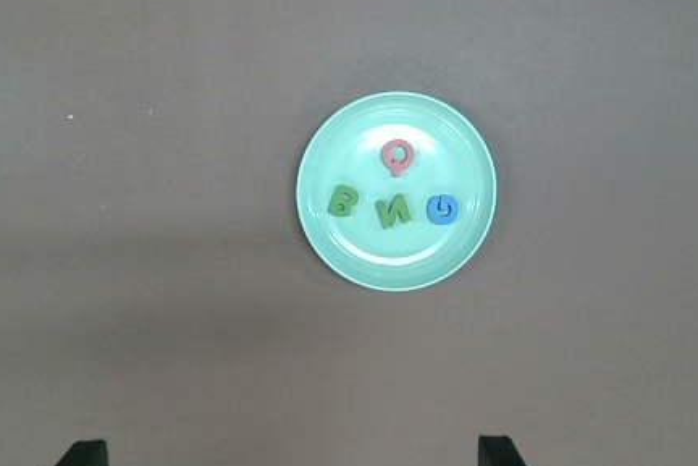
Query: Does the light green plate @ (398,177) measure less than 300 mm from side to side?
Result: yep
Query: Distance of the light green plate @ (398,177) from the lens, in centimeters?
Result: 63.5 cm
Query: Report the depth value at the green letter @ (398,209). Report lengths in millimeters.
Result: 638 mm
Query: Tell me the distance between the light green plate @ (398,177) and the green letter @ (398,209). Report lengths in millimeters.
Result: 33 mm
